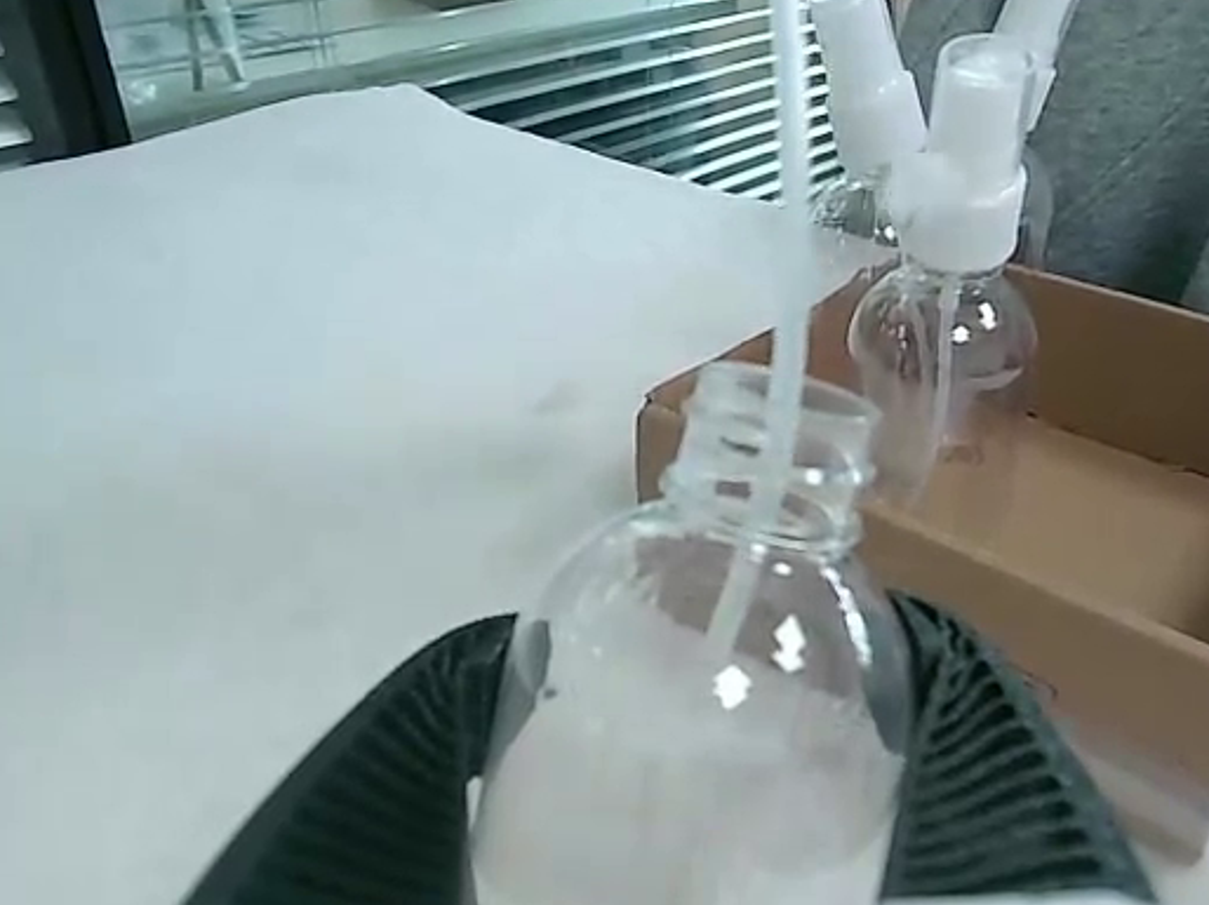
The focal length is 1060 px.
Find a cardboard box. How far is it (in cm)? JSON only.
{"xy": [1203, 454], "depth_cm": 33.5}
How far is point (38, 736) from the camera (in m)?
0.24
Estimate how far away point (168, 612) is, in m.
0.28
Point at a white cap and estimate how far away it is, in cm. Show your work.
Position in the image: (873, 95)
Edges: (828, 85), (904, 68)
Span in the image = √((904 − 828)² + (85 − 68)²) = 78 px
True span ≈ 1.8 cm
Distance from the camera = focal length × true span / span in the image = 1060 × 1.8 / 78 = 24.5 cm
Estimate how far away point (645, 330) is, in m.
0.42
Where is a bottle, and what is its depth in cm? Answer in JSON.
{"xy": [690, 795], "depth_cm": 11.5}
